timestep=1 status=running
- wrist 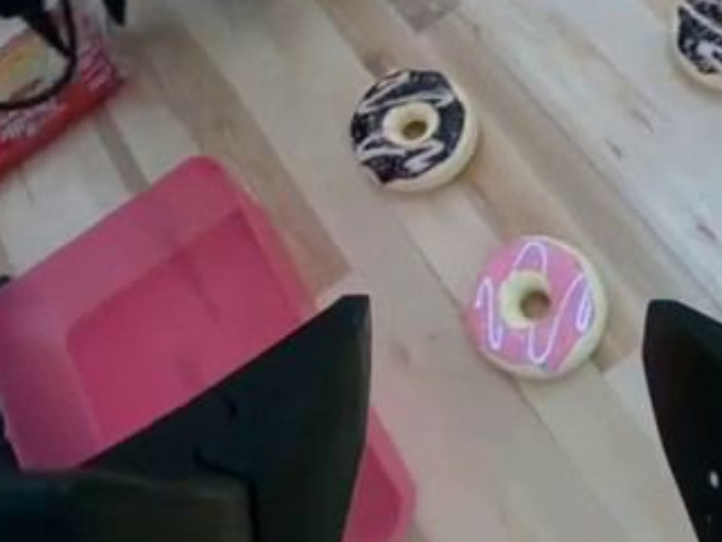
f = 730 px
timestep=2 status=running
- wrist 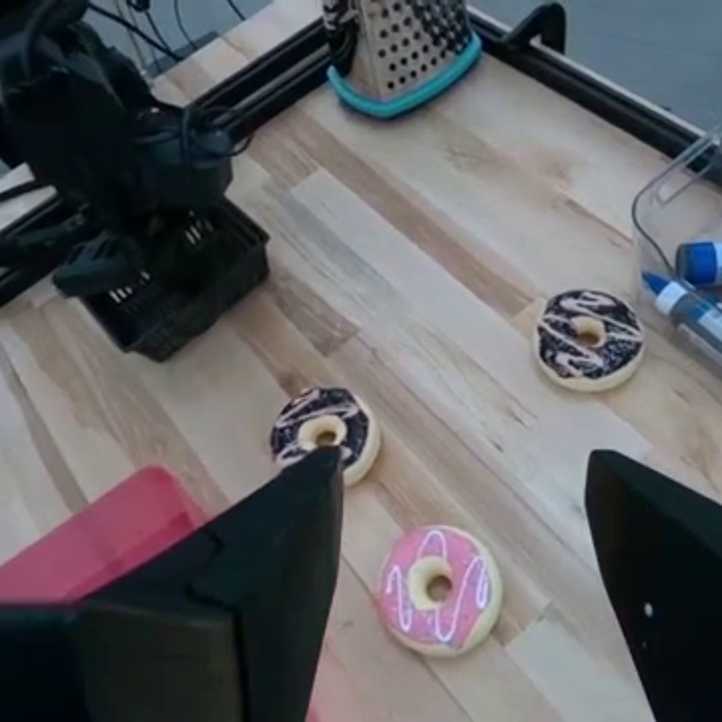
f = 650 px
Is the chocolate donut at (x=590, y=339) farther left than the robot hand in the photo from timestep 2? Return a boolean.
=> false
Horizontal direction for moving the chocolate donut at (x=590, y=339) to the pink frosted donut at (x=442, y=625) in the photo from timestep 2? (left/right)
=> left
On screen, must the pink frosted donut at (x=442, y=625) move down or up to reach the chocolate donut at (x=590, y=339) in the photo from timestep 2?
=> up
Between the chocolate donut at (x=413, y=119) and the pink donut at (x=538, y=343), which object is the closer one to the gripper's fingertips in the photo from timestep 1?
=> the pink donut
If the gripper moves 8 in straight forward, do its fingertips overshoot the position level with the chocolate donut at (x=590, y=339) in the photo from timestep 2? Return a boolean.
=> false
